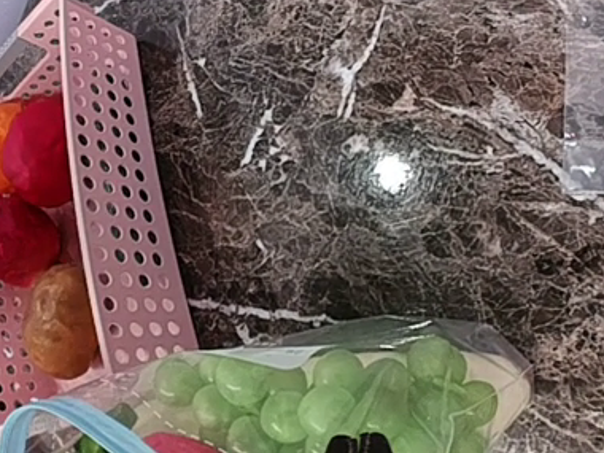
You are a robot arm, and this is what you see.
- What's the camera's distance to pixel [350, 145]? Answer in a sentence.
- The camera depth at pixel [350, 145] is 296 millimetres.
- How far away from the viewer does pixel [483, 104] sit? Answer in a sentence.
- Relative to the camera, pixel [483, 104] sits at a depth of 256 millimetres.
- Roughly how far is pixel [483, 104] from pixel [15, 120] in the actual scene? Answer in a sentence.
- The straight-line distance between pixel [483, 104] and pixel [15, 120] is 326 millimetres.
- camera to pixel [15, 120] distance pls
Answer in a sentence.
- Pixel [15, 120] lies at roughly 365 millimetres from the camera.
